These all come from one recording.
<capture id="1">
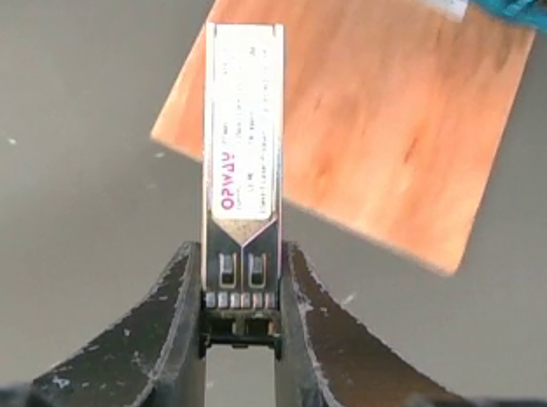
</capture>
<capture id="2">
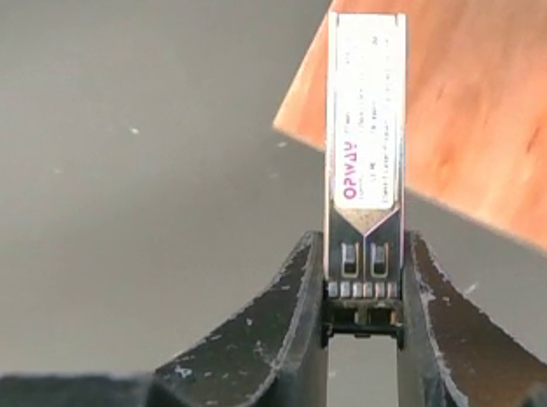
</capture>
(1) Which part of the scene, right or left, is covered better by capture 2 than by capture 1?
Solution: left
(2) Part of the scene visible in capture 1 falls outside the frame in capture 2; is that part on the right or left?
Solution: right
